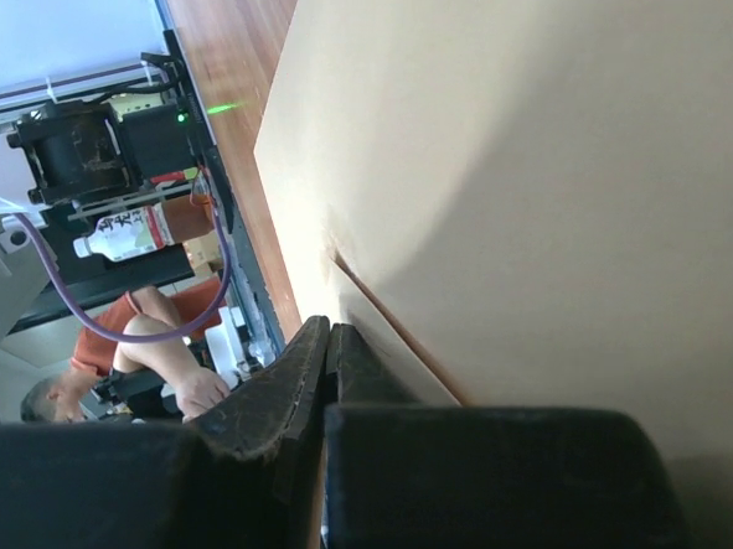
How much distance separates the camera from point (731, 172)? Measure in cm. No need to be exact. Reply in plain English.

Roughly 4 centimetres.

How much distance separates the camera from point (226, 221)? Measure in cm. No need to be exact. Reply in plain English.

Roughly 48 centimetres.

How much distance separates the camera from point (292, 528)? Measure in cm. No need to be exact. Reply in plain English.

Roughly 7 centimetres.

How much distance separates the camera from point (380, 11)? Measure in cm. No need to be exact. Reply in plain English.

Roughly 8 centimetres.

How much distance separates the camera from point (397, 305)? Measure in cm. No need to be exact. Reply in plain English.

Roughly 11 centimetres.

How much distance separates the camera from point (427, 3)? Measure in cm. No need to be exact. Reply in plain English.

Roughly 7 centimetres.

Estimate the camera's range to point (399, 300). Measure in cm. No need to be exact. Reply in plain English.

11 centimetres.

